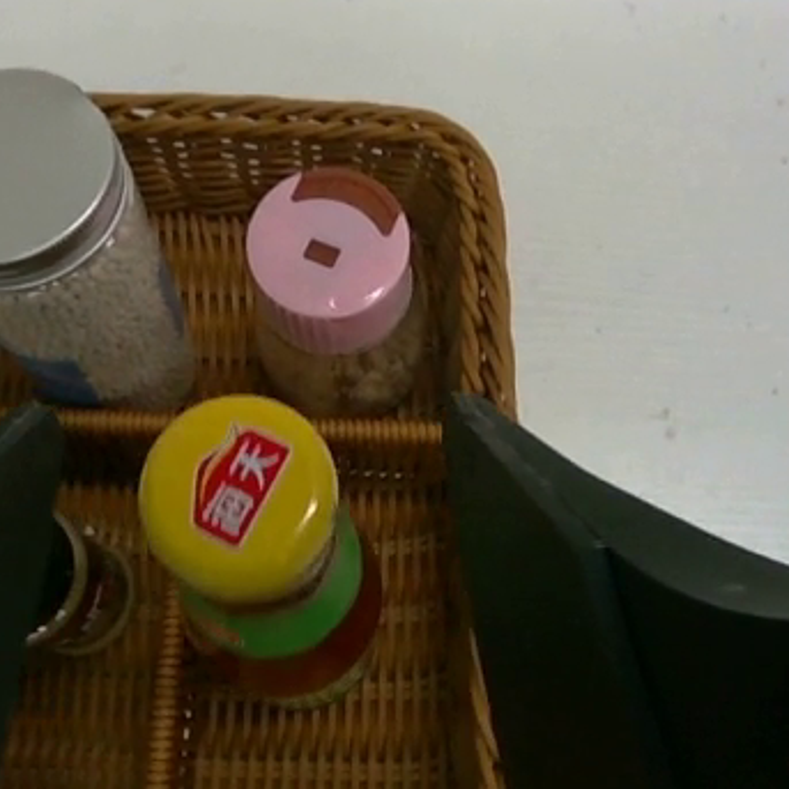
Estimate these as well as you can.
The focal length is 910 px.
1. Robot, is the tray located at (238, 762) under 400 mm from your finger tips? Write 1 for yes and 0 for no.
1
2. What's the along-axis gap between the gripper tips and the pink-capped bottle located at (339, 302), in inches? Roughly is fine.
Estimated 3 in.
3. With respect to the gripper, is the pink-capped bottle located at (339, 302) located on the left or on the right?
I'd say right.
